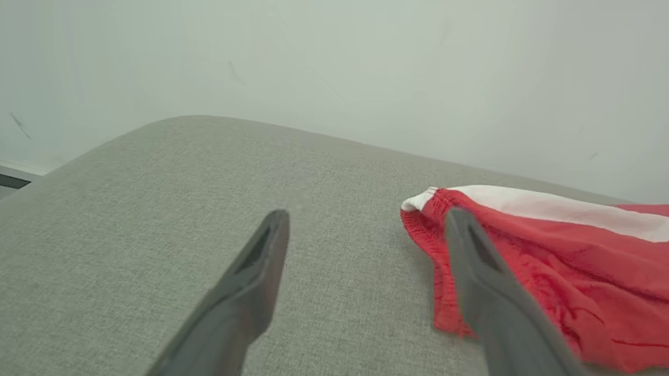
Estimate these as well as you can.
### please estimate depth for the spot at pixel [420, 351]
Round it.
Roughly 21 cm

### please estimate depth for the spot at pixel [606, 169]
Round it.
Roughly 57 cm

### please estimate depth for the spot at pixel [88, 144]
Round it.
Roughly 77 cm

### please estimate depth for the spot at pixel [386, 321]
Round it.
Roughly 22 cm

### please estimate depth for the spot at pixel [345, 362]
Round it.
Roughly 20 cm

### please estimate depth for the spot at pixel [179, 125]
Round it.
Roughly 47 cm

